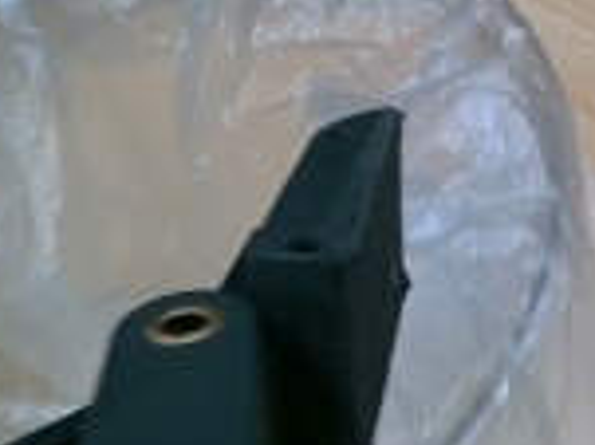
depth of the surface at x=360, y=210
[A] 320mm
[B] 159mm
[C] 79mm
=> [C]
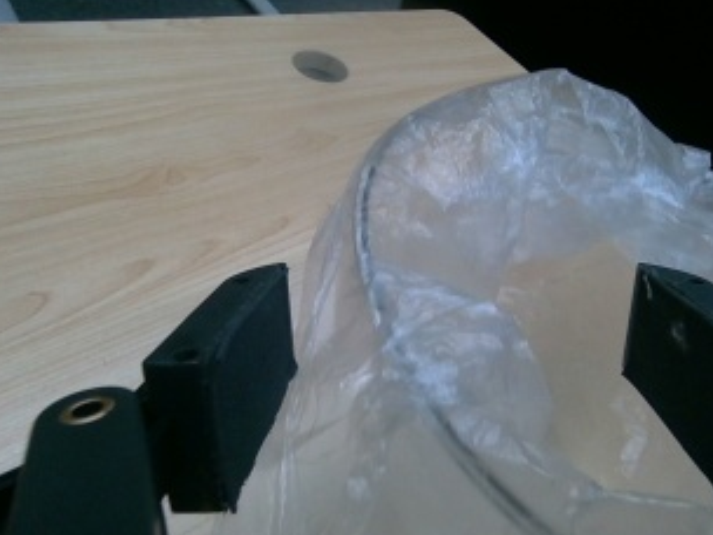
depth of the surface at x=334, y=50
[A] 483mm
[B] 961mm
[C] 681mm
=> [A]
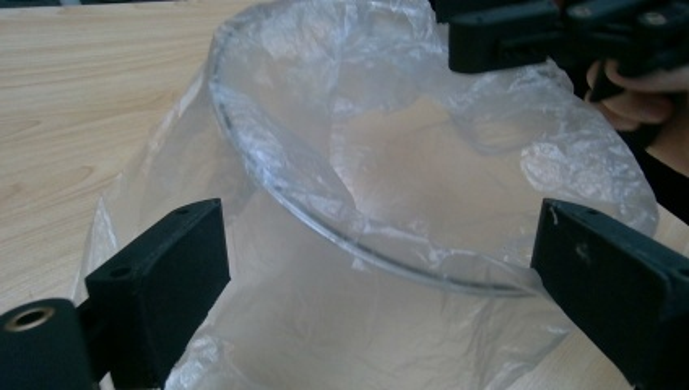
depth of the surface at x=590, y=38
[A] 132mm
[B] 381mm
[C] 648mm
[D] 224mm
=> [A]
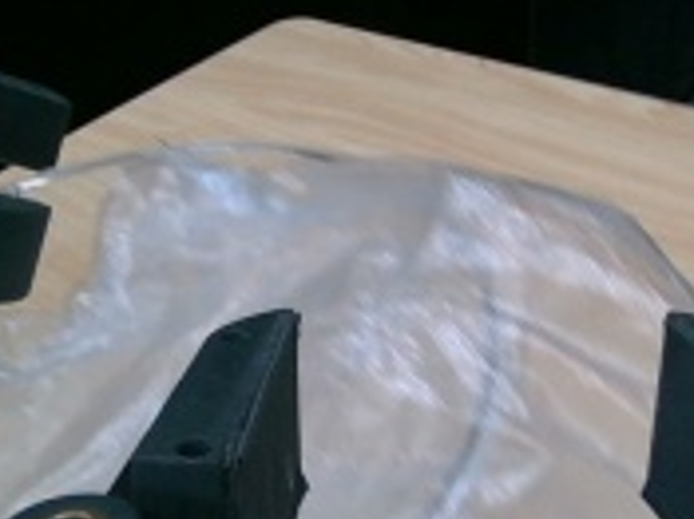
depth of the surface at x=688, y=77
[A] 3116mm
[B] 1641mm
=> [B]
